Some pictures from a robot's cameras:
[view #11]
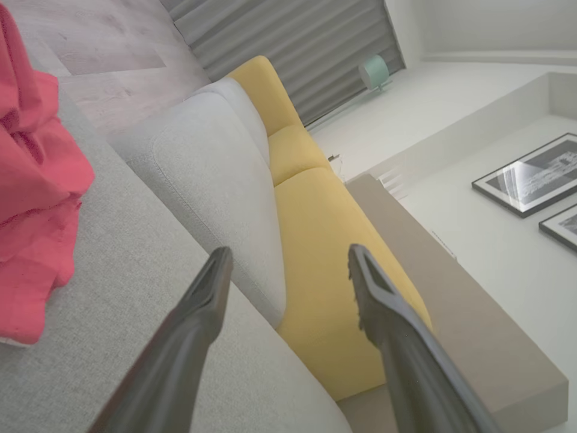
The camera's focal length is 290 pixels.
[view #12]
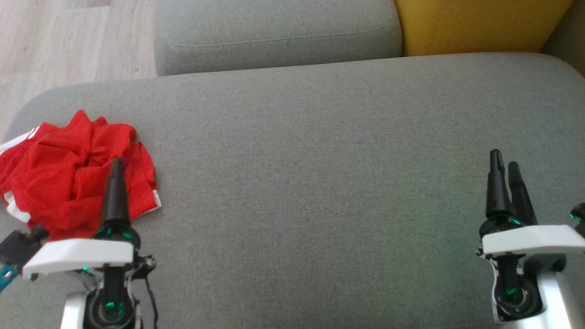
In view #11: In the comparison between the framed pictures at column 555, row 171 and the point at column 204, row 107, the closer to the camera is the point at column 204, row 107.
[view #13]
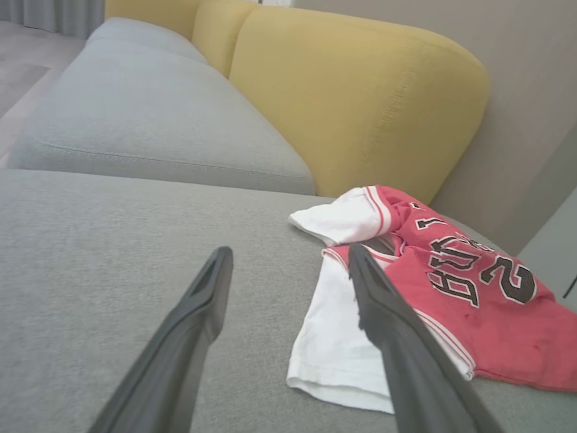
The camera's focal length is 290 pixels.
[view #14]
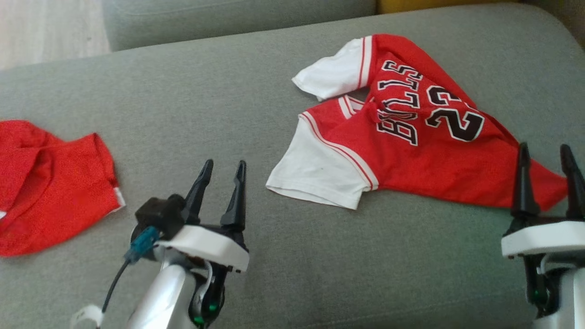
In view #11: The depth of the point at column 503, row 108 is 1892 mm.
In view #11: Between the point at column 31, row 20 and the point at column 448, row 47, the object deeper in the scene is the point at column 448, row 47.
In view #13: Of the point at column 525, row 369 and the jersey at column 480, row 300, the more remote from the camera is the jersey at column 480, row 300.
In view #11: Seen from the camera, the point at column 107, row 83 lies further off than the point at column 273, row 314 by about 470 mm.
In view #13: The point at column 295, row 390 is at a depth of 183 mm.
